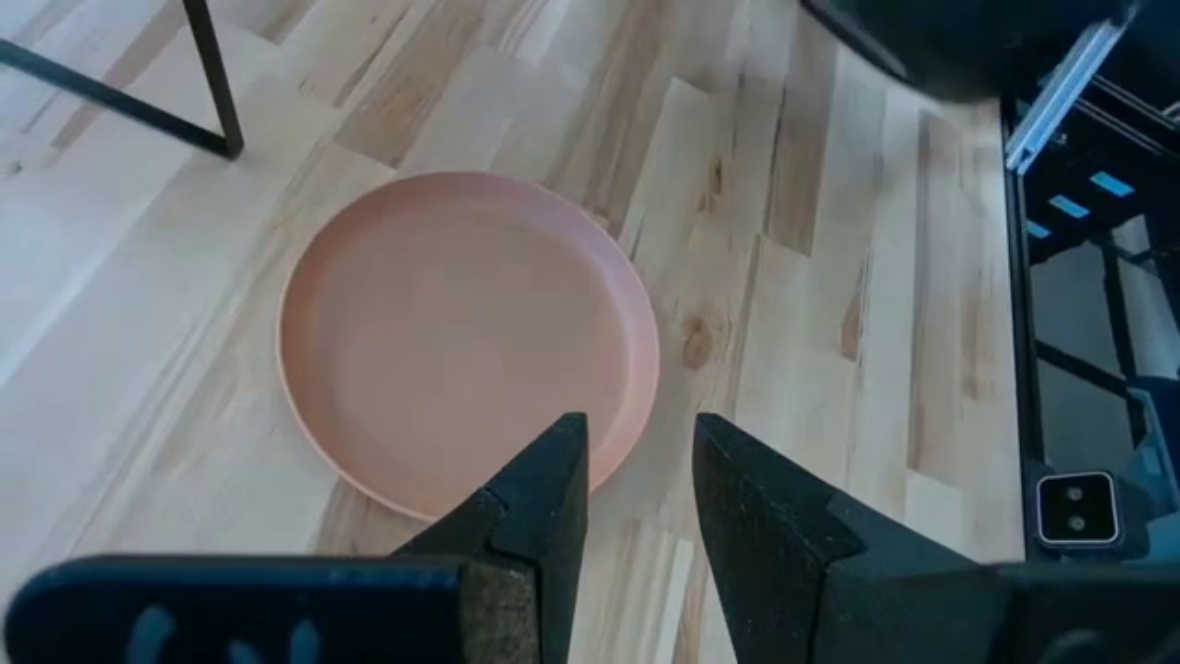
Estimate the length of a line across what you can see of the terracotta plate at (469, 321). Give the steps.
Real size ~ 18.9 cm
Edge pixels: (282, 375), (649, 303)
Apparent size = sqrt((649 - 282)**2 + (375 - 303)**2) = 374 px
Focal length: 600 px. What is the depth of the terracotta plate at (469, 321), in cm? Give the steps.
Depth = focal length * real size / apparent size = 600 * 18.9 / 374 = 30.3 cm
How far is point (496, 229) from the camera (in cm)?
34.3
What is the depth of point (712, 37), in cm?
47.1
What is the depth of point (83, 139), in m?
0.286
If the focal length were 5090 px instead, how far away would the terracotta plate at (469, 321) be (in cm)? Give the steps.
Depth = focal length * real size / apparent size = 5090 * 18.9 / 374 = 257.2 cm
